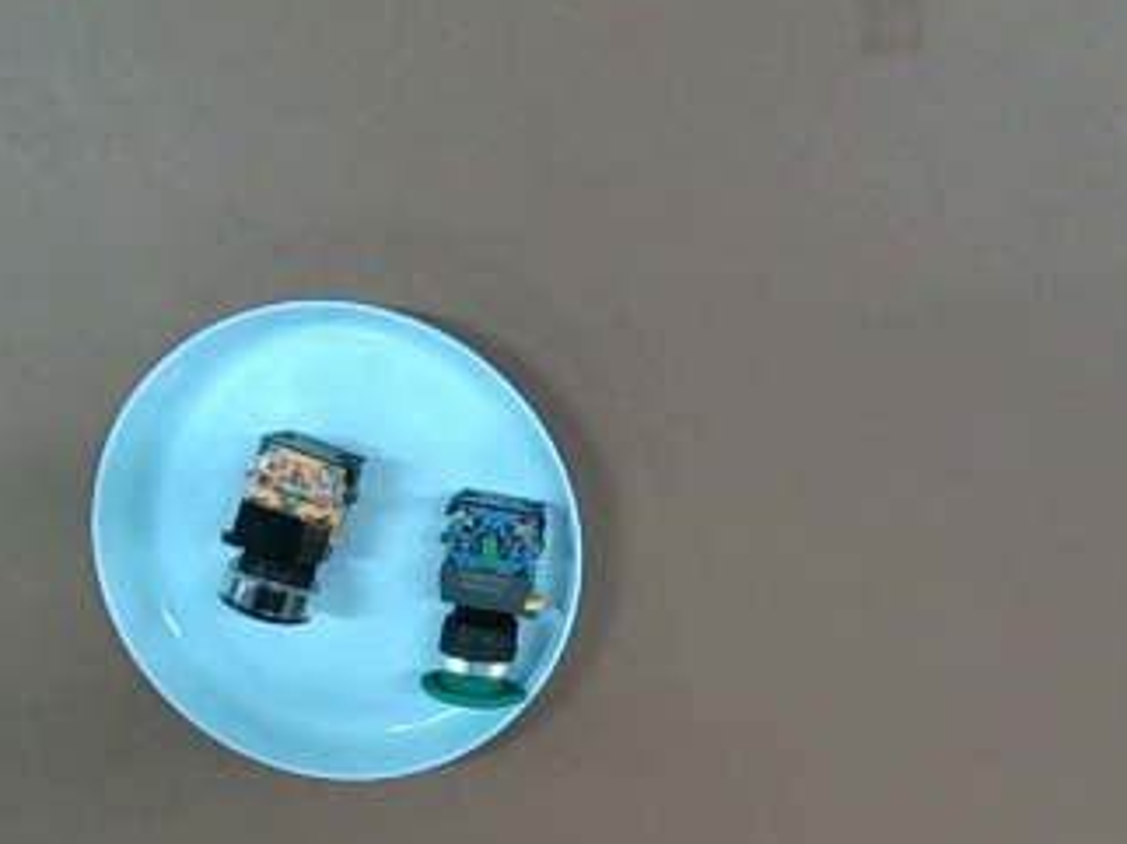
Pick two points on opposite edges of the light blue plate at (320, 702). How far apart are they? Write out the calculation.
Real size ≈ 18.3 cm
Edge pixels: (336, 302), (336, 775)
Size in the image = 775 − 302 = 473 px
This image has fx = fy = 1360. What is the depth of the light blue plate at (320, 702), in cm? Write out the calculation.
Depth = focal length × real size / size in the image = 1360 × 18.3 / 473 = 52.6 cm
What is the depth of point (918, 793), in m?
0.552
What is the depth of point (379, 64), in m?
0.482
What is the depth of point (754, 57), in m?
0.481
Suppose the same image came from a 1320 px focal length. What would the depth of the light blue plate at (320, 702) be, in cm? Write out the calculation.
Depth = focal length × real size / size in the image = 1320 × 18.3 / 473 = 51.1 cm
